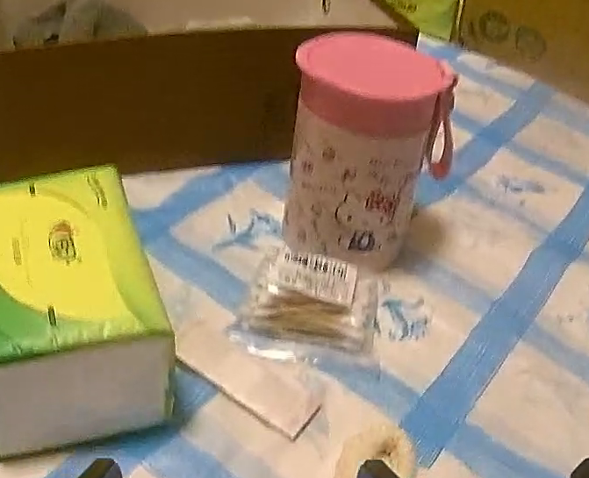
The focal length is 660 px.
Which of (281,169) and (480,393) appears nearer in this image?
(480,393)

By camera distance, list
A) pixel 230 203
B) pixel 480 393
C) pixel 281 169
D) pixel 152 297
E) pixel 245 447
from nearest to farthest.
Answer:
pixel 152 297
pixel 245 447
pixel 480 393
pixel 230 203
pixel 281 169

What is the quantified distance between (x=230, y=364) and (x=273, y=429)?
46 millimetres

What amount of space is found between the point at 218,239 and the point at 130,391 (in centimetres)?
17.0

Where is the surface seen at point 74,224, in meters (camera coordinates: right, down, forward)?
(-0.112, -0.009, 0.322)

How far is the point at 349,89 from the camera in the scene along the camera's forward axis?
35.9cm

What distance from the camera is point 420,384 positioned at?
37.3 cm

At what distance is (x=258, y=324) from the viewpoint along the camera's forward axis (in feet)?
1.254

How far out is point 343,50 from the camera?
39.9cm

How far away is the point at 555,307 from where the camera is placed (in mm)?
435

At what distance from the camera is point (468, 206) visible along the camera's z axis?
0.516m

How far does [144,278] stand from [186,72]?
203 millimetres

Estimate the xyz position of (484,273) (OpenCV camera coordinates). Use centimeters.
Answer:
(13.6, 2.2, 45.5)

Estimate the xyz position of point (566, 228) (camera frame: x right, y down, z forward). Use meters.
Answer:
(0.226, -0.013, 0.511)

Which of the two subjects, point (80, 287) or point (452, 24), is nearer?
point (80, 287)

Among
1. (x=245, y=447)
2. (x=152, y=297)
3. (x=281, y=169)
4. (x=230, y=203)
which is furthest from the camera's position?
(x=281, y=169)

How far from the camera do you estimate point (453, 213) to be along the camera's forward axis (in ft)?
1.660

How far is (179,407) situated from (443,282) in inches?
7.99

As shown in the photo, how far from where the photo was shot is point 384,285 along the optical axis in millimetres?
435

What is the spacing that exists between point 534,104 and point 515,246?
0.263 m

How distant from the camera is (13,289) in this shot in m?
0.283

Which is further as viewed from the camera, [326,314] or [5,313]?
[326,314]

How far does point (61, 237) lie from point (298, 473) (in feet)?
0.558
